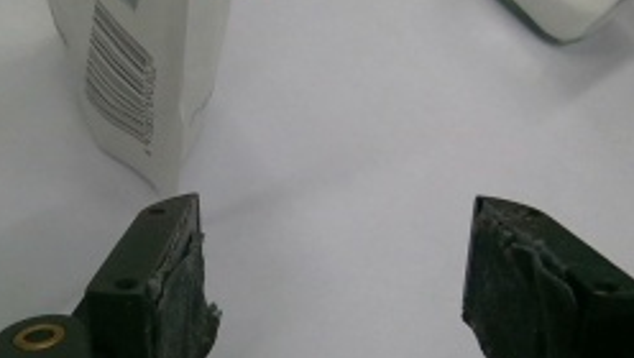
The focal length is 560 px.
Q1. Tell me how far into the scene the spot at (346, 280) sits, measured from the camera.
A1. 17.0 cm

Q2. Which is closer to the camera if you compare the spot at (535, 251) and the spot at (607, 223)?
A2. the spot at (535, 251)

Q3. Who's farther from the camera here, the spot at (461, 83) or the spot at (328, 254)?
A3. the spot at (461, 83)

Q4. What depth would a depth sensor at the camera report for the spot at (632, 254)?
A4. 22.3 cm

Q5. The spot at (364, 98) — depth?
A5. 21.5 cm

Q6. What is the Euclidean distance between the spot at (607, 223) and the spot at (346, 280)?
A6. 12.2 cm

